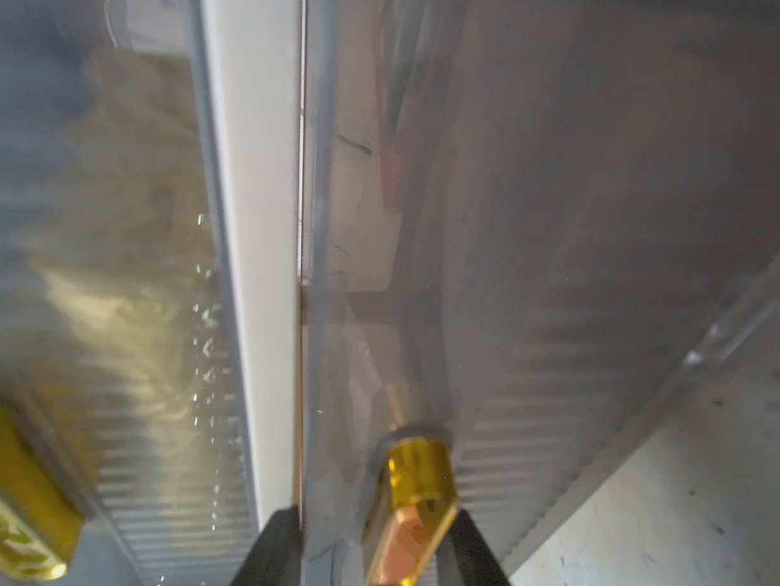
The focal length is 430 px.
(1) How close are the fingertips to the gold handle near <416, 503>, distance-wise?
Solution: Something like 15 mm.
